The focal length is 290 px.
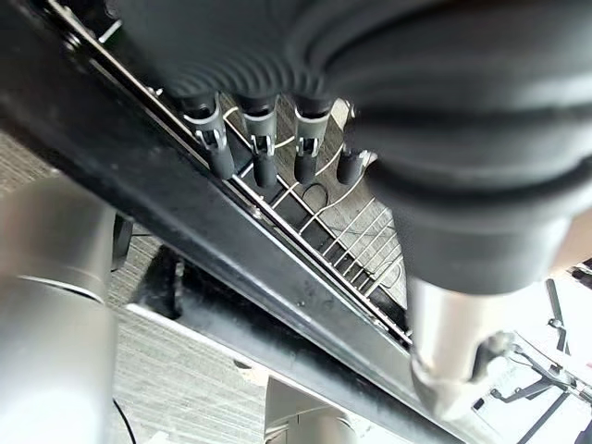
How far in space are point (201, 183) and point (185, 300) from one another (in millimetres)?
50

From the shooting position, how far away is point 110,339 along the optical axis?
20.7 centimetres

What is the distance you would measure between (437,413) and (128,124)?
0.145 metres

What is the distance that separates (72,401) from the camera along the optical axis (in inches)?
6.37

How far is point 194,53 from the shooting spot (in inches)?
2.63

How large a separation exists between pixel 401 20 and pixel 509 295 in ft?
0.190

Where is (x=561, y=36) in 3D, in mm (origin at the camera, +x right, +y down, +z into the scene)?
(34, -26, 37)

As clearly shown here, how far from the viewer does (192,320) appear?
11.9 cm

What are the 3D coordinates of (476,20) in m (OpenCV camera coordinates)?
(0.024, -0.030, 0.039)

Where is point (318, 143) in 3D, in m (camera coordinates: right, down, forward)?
(0.009, -0.052, 0.159)

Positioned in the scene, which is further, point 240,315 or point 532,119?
point 240,315

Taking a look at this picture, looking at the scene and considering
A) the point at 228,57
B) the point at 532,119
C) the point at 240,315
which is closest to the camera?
the point at 532,119

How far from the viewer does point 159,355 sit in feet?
2.651

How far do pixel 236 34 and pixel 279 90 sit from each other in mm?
17

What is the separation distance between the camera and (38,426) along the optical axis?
144mm

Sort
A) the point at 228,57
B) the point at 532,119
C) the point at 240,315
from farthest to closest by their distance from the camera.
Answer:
the point at 240,315 → the point at 228,57 → the point at 532,119

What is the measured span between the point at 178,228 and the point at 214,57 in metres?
0.069

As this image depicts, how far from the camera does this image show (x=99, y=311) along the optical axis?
0.207 m

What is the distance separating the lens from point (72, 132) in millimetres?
94

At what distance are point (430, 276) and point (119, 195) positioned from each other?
4.13 inches

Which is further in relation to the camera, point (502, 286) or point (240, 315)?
point (240, 315)

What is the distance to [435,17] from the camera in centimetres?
4.2
